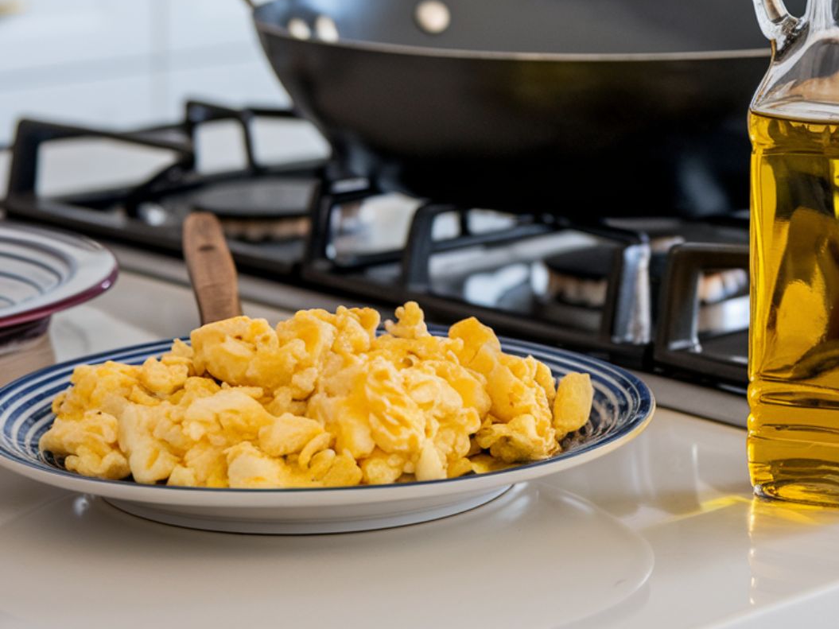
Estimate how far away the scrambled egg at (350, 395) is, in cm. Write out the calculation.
Endpoints: (41, 437), (594, 392)
Actual span ≈ 17.9 cm
Span in pixels = √((594 - 41)² + (437 - 392)²) = 555 px
Focal length ≈ 3410 px
Distance from the camera = focal length · actual span / span in pixels = 3410 · 17.9 / 555 = 110.0 cm
